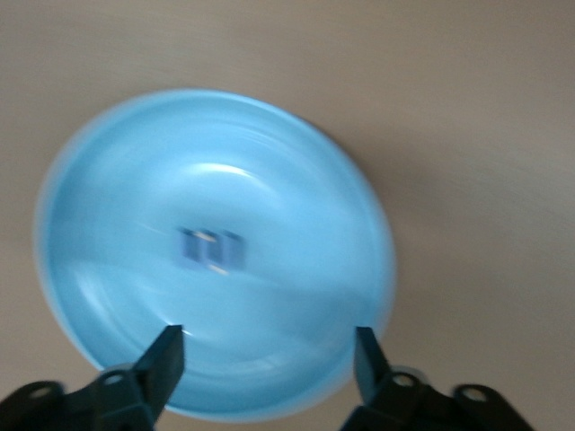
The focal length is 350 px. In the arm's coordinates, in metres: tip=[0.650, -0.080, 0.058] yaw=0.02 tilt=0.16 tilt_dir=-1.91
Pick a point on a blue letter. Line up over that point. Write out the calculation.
Blue letter: at (213, 249)
Spot straight below the gripper: (278, 297)
Error right in the image ~ -0.039 m
Error up in the image ~ 0.033 m
Image right, in the arm's axes = (cos(yaw), sin(yaw)) = (cos(0.02), sin(0.02)) = (1.000, 0.020)
Image up, in the arm's axes = (-sin(yaw), cos(yaw)) = (-0.020, 1.000)
Move = error right * image right + error up * image up = -0.039 * (1.000, 0.020) + 0.033 * (-0.020, 1.000) = (-0.040, 0.032) m
New position = tip + move = (0.650, -0.080) + (-0.040, 0.032) = (0.610, -0.048) m
Length of the move = sqrt((-0.040)**2 + 0.032**2) = 0.051 m
Lined up to begin with (within 0.02 m)? 0.051 >= 0.02, so no
